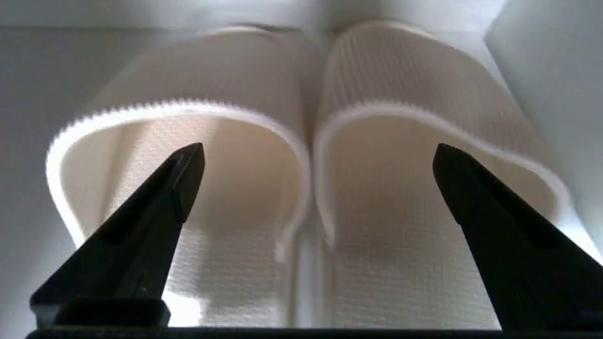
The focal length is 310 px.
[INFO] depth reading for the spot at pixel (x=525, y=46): 186 mm
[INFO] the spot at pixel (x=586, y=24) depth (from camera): 146 mm
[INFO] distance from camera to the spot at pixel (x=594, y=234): 141 mm
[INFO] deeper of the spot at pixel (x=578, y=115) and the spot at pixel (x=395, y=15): the spot at pixel (x=395, y=15)
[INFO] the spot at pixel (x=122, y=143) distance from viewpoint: 137 mm
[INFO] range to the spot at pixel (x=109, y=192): 132 mm
